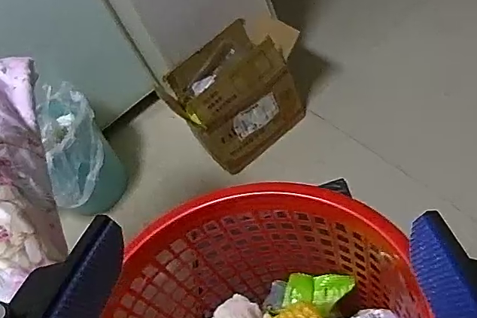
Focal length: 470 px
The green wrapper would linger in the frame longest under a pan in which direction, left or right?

right

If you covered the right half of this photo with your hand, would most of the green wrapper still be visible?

no

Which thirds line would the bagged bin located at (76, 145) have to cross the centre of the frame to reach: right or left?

right

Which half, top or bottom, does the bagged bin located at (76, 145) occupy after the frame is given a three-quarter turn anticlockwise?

top

